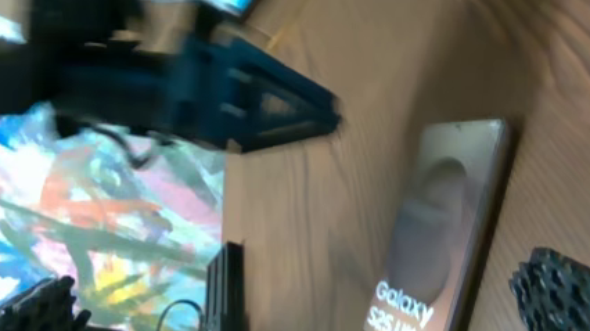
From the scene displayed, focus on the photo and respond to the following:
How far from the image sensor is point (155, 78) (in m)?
0.287

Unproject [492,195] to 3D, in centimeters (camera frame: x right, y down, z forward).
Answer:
(11.8, 1.8, 27.5)

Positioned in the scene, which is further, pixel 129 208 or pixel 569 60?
pixel 129 208

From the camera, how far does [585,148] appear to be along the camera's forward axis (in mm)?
242

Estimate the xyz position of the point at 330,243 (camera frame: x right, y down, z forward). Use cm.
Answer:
(3.2, 7.0, 41.5)

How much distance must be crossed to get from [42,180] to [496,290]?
999 millimetres

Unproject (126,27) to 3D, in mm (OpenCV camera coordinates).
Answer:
(-113, -93, 292)

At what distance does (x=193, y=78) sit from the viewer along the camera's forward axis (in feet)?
0.850

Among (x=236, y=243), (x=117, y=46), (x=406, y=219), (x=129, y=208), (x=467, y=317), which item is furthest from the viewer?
(x=129, y=208)

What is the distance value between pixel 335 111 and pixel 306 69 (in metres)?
0.359

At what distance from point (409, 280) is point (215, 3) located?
22.1cm

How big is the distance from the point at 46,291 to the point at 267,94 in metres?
0.206

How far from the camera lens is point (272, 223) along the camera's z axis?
0.533 metres

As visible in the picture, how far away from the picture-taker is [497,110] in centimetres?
30.2

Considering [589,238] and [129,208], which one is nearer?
[589,238]

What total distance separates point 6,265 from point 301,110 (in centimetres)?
121.5

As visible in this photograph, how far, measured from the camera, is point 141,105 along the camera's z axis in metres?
0.287

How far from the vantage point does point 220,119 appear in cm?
26.0

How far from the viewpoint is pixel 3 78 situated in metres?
0.272

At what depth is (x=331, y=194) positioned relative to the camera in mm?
443

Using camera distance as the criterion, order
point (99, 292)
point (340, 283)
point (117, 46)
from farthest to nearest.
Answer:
point (99, 292) > point (340, 283) > point (117, 46)

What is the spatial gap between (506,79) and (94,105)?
0.278 meters
